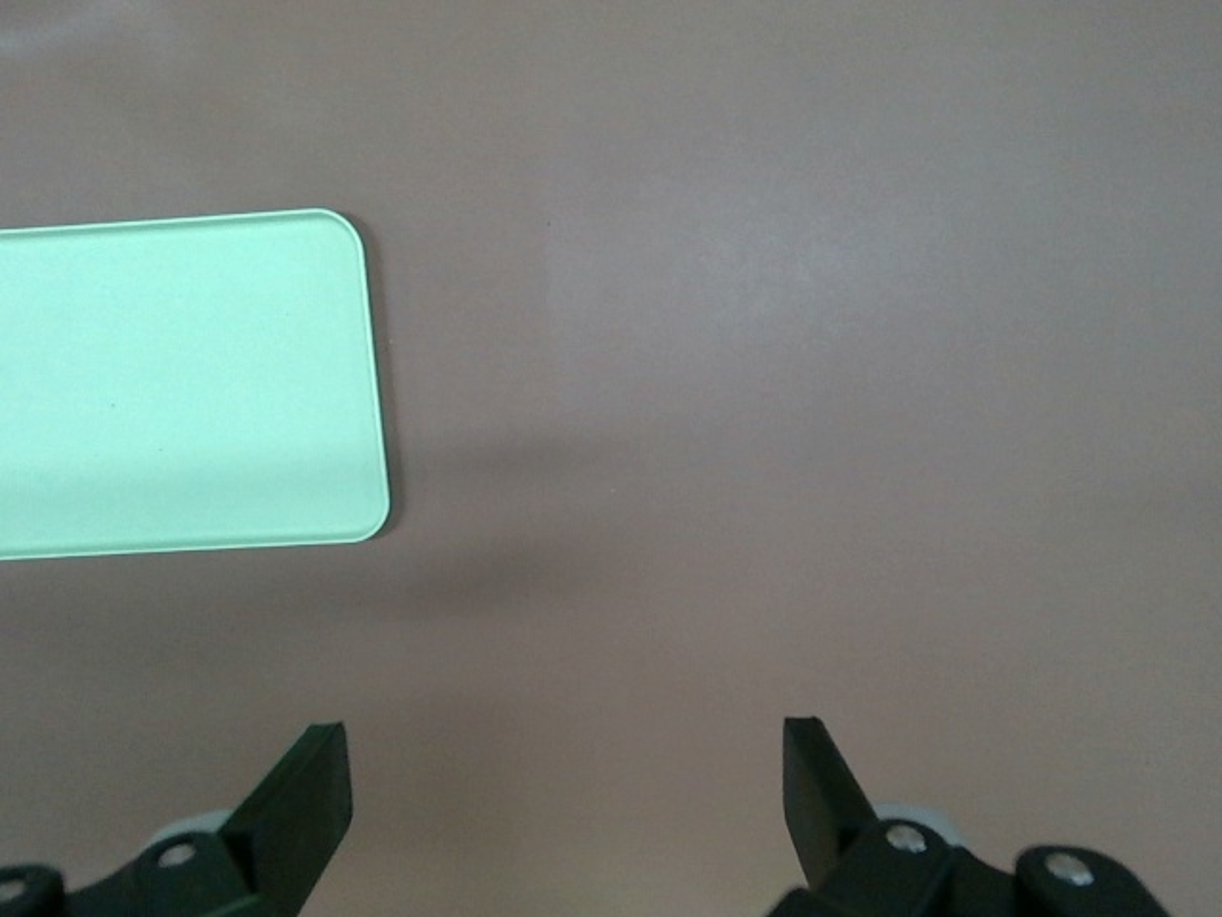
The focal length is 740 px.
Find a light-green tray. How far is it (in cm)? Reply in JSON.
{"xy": [188, 373], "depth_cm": 59.6}
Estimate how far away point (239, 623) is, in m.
0.632
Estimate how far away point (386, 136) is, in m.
0.566
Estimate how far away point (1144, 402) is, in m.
0.578
